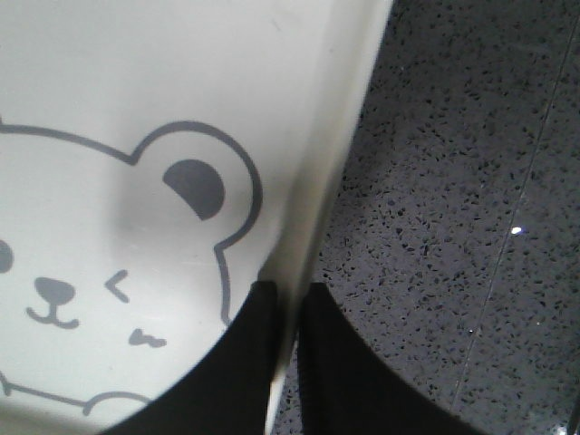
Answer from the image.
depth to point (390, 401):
2.6in
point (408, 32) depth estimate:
8.0in
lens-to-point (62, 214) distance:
5.1in
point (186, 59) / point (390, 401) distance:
3.7in
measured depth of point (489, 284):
8.3in
